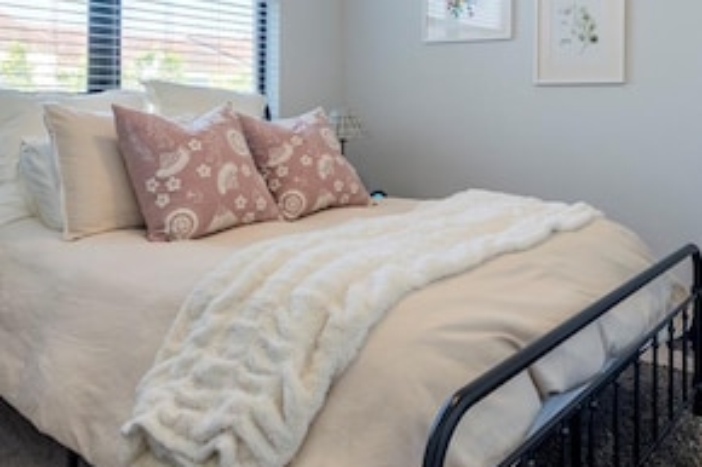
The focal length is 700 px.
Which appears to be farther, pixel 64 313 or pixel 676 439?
pixel 676 439

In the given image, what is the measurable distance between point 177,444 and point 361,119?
2875 mm

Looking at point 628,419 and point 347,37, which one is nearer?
point 628,419

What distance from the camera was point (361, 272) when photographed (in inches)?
55.8

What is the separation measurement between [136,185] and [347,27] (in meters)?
2.16

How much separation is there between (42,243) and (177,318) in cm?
81

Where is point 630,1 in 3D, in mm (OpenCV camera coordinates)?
(1199, -995, 2897)

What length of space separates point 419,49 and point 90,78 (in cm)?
161

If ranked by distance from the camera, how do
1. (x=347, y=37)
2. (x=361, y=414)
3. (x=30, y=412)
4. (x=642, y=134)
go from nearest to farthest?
1. (x=361, y=414)
2. (x=30, y=412)
3. (x=642, y=134)
4. (x=347, y=37)

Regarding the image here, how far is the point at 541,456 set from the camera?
6.44 ft

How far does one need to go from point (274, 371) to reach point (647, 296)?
1.18 m

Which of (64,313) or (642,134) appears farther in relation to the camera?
(642,134)

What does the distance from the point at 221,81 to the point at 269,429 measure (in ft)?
8.56

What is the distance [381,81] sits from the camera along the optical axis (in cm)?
378

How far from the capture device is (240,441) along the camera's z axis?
1.15m

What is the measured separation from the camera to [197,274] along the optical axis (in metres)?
1.60

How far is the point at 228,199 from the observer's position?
217 cm

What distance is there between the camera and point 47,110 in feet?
7.13

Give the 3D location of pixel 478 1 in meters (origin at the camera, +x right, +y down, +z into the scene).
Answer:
(0.63, -1.14, 3.35)

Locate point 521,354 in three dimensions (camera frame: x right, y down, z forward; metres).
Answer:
(0.29, 0.20, 1.18)

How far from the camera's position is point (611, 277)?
5.78 feet

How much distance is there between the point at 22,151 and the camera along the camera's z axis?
228cm

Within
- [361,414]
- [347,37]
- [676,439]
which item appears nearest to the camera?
[361,414]
